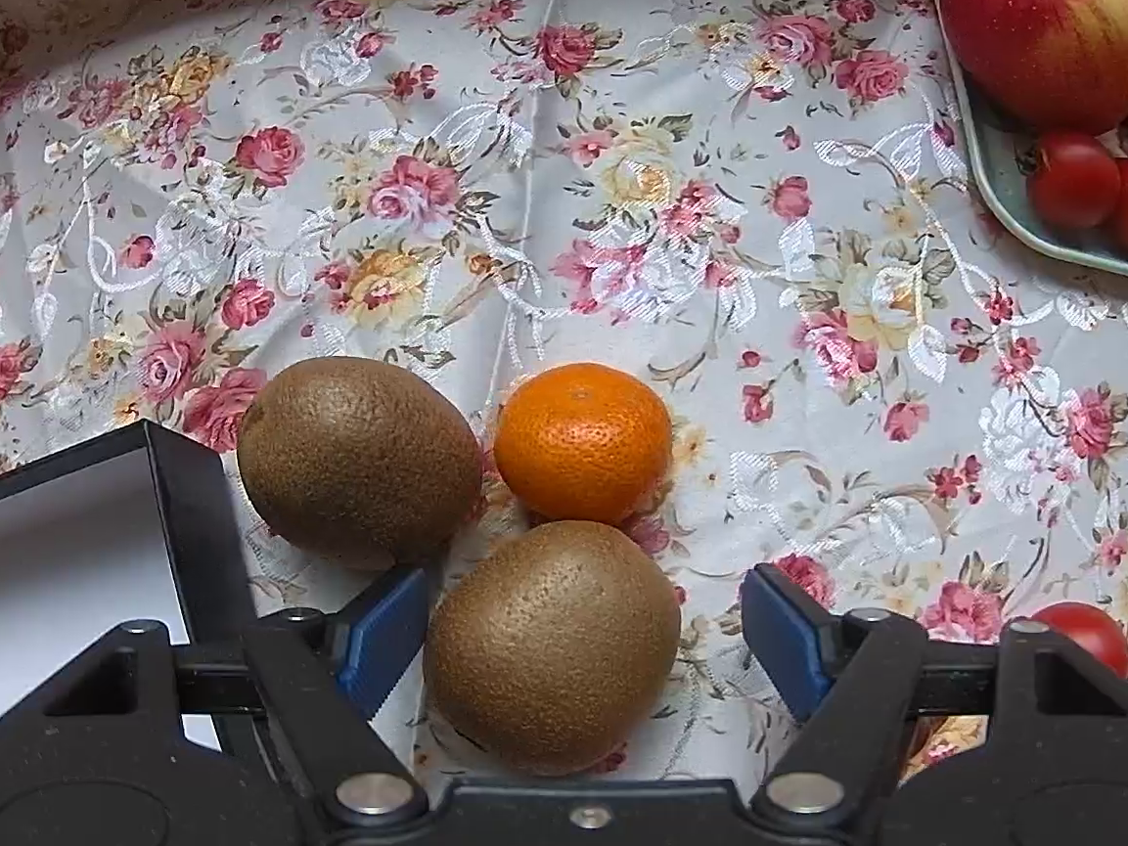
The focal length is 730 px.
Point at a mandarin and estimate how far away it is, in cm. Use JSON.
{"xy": [583, 438], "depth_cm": 15.6}
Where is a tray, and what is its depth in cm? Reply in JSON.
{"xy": [990, 134], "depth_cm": 20.5}
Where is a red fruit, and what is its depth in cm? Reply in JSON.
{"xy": [1072, 187], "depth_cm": 18.3}
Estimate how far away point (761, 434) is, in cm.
18.6
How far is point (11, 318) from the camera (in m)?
0.195
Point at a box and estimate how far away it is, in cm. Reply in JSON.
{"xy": [132, 540], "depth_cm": 17.2}
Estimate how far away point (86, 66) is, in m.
0.224
